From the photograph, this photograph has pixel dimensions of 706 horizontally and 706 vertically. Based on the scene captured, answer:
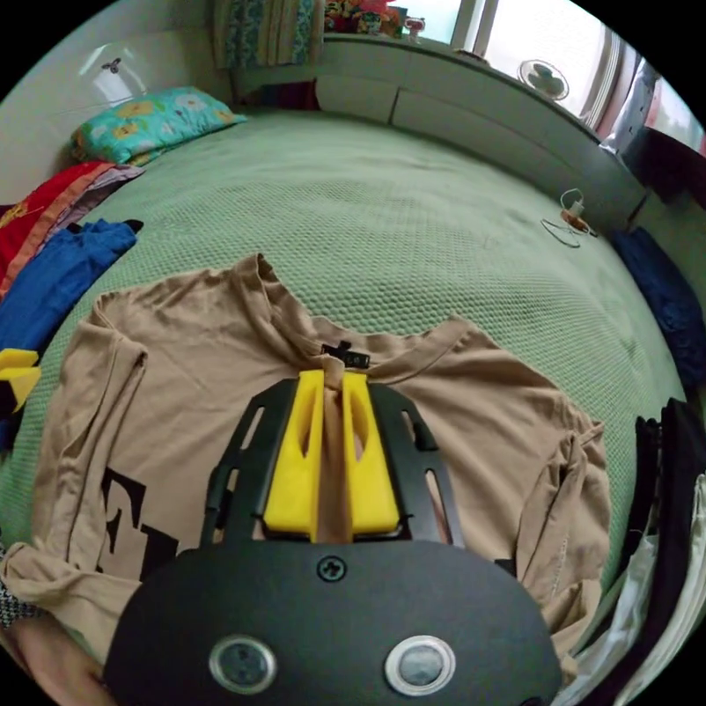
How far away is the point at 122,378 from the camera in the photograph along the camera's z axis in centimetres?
11.6

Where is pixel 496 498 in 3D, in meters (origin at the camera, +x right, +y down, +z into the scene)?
(0.093, 0.089, 0.123)

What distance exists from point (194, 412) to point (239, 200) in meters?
0.255

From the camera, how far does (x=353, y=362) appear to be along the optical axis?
0.150m

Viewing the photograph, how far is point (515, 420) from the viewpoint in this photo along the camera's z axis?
15.1 centimetres

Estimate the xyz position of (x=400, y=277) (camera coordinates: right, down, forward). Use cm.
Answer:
(4.0, -6.2, 19.7)

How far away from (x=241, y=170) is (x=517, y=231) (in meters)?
0.466

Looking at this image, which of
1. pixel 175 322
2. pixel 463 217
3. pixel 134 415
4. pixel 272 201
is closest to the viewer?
pixel 134 415

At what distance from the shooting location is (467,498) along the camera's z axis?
124 mm

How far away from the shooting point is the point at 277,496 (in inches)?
2.36

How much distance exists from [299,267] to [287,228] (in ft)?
0.208

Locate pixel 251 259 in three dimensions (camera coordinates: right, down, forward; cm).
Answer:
(-7.6, -7.3, 17.1)

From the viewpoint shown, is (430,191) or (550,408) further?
(430,191)

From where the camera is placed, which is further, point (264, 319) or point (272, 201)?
point (272, 201)

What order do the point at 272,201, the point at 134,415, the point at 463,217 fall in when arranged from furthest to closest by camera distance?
the point at 463,217, the point at 272,201, the point at 134,415

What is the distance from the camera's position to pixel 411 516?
57 mm

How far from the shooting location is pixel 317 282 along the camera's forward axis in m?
0.183

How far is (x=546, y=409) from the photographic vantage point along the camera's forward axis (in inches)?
6.20

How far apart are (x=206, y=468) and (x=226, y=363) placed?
0.216 feet

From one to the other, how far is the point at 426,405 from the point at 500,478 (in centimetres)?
7.1

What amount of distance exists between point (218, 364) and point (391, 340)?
0.115 m

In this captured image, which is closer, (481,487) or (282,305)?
(481,487)

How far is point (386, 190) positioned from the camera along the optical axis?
12.26 inches
